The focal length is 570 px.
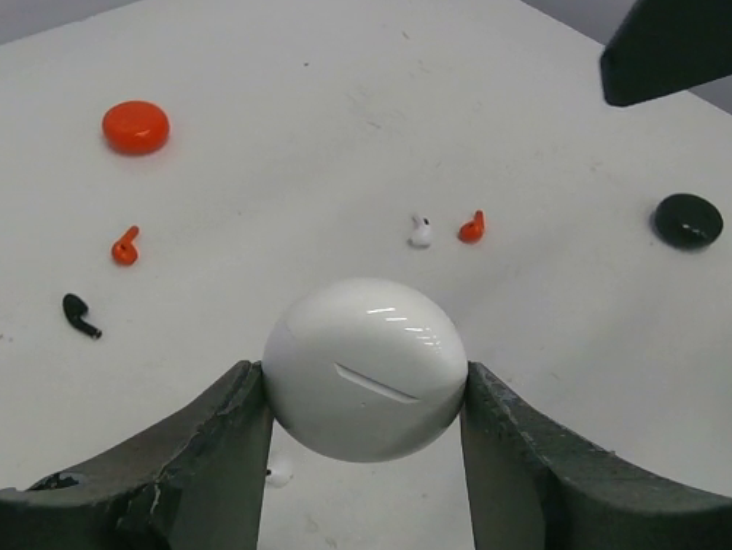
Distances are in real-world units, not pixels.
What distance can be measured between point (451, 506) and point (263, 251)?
20.6 centimetres

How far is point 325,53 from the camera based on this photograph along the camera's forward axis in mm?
554

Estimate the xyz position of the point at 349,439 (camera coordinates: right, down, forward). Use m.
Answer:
(-0.004, 0.038, 0.129)

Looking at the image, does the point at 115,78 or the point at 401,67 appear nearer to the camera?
the point at 115,78

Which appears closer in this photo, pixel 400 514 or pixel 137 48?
pixel 400 514

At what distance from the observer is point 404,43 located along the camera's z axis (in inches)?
22.76

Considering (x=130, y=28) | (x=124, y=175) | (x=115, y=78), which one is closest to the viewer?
(x=124, y=175)

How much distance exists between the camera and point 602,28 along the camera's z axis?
2.085ft

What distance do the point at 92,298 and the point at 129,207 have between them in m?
0.080

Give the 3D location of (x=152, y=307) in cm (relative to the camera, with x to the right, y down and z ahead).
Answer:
(-13.5, 2.0, 35.9)

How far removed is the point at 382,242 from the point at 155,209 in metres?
0.164

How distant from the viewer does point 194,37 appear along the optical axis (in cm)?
55.0

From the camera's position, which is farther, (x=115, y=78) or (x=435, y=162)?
(x=115, y=78)

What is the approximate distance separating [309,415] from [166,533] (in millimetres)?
57

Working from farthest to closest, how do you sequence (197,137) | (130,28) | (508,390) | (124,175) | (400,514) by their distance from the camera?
(130,28) > (197,137) > (124,175) > (400,514) > (508,390)

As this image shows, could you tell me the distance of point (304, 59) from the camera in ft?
1.788

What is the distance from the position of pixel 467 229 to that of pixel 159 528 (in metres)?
0.366

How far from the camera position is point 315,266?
39.2 cm

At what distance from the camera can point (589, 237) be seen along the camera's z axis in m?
0.435

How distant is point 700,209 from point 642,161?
81 mm

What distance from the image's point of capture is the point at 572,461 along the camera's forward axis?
82 millimetres

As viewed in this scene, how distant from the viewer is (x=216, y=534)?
94 mm

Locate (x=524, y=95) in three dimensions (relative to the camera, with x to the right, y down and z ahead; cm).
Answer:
(14.8, -16.7, 54.2)
